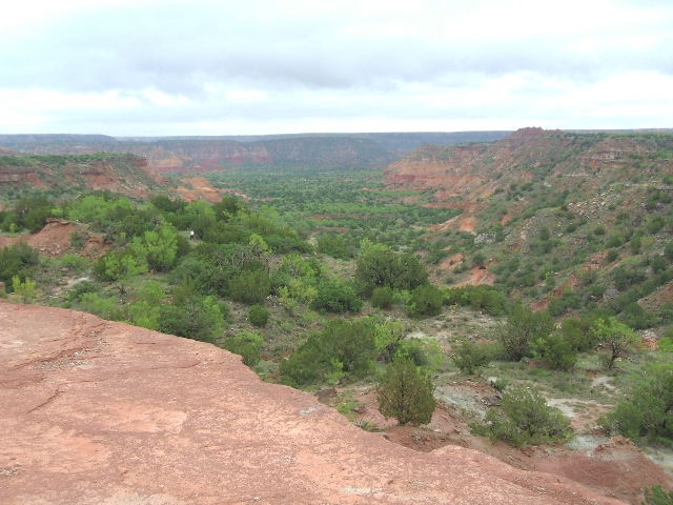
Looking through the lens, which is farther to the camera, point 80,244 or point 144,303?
point 80,244

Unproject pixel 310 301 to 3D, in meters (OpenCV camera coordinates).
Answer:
(-1.31, 2.48, 27.03)

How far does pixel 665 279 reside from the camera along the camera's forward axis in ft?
101

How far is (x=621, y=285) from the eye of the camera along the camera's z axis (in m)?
32.3

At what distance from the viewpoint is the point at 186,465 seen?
798cm

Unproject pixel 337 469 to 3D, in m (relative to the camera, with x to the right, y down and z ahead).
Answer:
(0.01, 3.23, 7.94)

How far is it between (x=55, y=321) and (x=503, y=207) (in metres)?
58.8

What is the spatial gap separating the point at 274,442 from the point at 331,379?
8719 mm

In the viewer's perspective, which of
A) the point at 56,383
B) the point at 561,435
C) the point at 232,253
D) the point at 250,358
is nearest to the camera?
the point at 56,383

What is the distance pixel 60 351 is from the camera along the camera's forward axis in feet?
40.8

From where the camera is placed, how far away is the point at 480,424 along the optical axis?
14.2 meters

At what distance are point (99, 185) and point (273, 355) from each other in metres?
68.6

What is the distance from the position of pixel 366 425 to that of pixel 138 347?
5812 millimetres

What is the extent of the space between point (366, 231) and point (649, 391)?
59911 millimetres

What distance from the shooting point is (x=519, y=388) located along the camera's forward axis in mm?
14930

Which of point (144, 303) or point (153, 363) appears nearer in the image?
point (153, 363)

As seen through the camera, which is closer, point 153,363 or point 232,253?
point 153,363

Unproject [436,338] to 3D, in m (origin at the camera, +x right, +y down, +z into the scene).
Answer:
(4.64, 3.96, 24.62)

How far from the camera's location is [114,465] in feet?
25.9

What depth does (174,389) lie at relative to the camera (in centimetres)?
1060

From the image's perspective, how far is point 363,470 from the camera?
7918 millimetres

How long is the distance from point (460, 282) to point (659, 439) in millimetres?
31143

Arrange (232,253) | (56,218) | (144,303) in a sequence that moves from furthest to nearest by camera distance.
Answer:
(56,218), (232,253), (144,303)
